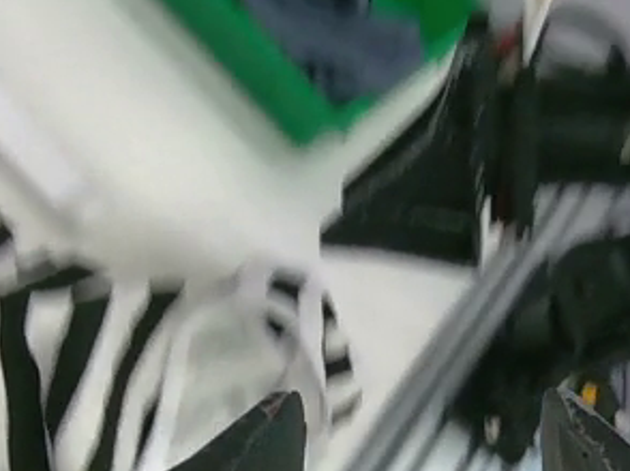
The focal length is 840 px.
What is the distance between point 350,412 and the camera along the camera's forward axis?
57.1 cm

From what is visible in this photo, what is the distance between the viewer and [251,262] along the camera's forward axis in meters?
0.610

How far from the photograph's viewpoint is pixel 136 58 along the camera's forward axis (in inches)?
26.03

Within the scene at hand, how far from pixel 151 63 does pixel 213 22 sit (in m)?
0.066

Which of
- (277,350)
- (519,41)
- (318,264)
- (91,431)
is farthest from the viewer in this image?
(318,264)

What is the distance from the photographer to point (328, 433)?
1.814 feet

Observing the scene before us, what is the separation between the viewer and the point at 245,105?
680 mm

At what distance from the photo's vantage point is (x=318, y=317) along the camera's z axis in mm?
544

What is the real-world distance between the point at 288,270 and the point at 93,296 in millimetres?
127

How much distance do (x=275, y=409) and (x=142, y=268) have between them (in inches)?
17.76

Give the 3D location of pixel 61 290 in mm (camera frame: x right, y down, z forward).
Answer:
(-149, 34, 515)

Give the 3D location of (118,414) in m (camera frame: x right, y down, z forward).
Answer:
(-0.109, 0.101, 0.480)

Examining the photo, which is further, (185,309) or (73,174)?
(73,174)

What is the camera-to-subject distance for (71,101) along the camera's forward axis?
0.616m

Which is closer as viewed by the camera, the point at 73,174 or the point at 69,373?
the point at 69,373

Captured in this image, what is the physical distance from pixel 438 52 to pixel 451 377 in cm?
30.8

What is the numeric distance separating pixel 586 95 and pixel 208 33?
346 millimetres

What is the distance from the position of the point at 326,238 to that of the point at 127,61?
1.004ft

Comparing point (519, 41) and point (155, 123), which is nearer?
point (519, 41)

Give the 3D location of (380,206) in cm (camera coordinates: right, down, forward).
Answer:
(3.1, -1.3, 39.0)

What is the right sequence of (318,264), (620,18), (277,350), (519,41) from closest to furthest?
(519,41), (277,350), (318,264), (620,18)

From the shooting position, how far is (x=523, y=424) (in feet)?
2.014

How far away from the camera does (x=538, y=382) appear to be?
0.598 m
